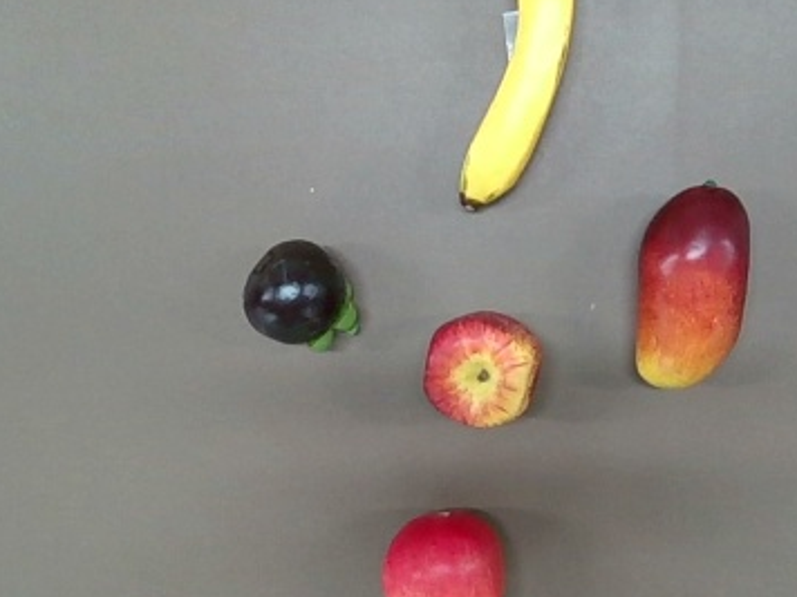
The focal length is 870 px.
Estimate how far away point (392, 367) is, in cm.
56.0
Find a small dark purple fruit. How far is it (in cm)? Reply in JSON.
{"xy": [298, 294], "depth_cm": 49.9}
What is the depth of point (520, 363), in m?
0.493
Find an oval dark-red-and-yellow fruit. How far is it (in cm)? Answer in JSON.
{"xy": [690, 289], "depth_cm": 48.5}
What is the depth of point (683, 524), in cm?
56.2
